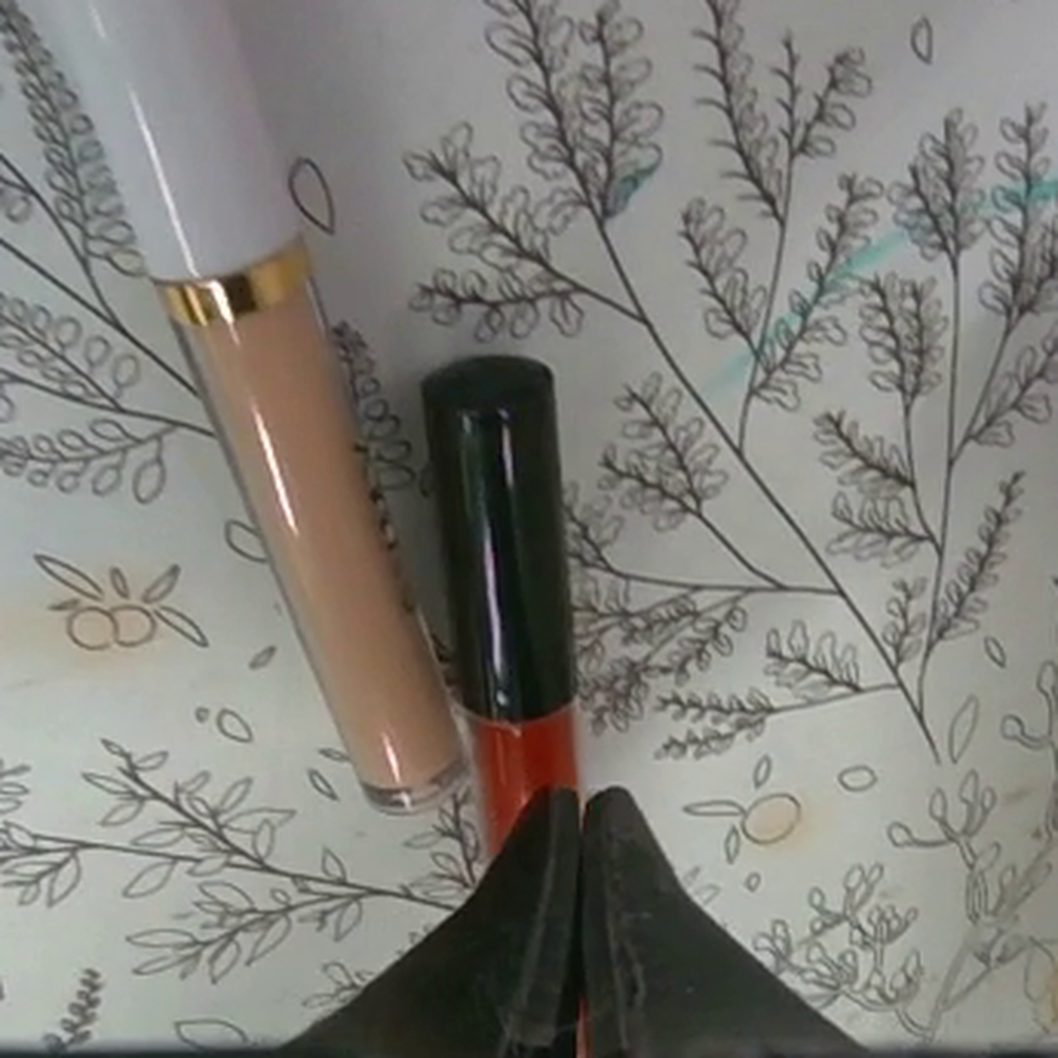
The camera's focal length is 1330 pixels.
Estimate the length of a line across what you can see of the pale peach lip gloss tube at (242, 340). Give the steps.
Real size ≈ 1.3 cm
Opposite edges: (188, 360), (321, 313)
Apparent size = sqrt((321 - 188)^2 + (360 - 313)^2) = 141 px
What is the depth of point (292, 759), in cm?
15.7
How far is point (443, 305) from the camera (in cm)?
13.4
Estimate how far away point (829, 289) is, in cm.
14.7
